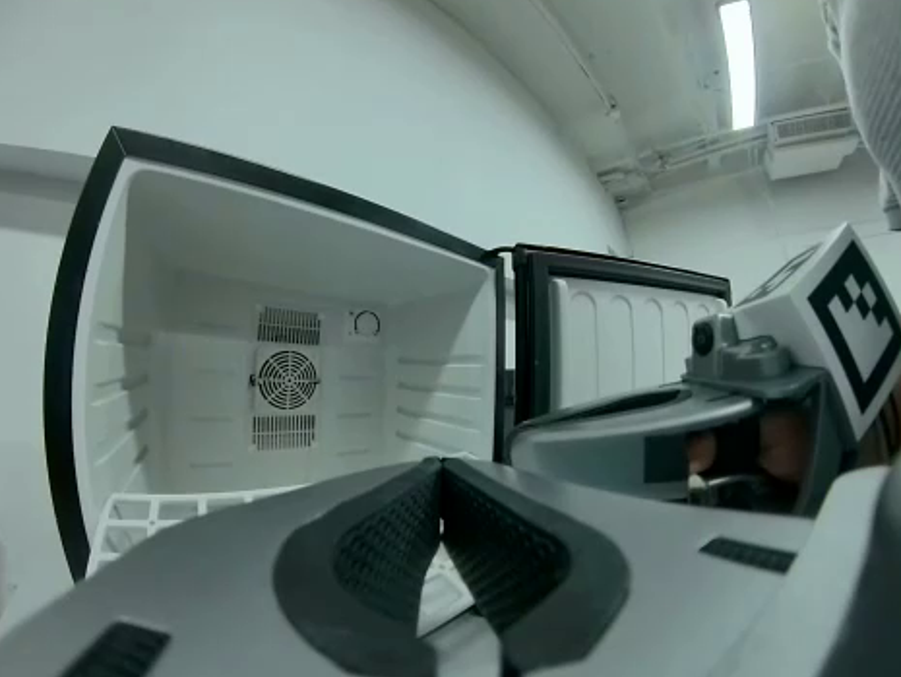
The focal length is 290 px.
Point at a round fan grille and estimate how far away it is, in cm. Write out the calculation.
Position in the image: (287, 381)
Edge pixels: (266, 401), (309, 358)
Size in the image = √((309 − 266)² + (401 − 358)²) = 61 px
Actual size ≈ 8.2 cm
Depth = focal length × actual size ÷ size in the image = 290 × 8.2 ÷ 61 = 39.0 cm
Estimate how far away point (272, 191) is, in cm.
19.8
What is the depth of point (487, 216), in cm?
124.4
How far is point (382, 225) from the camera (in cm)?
25.9
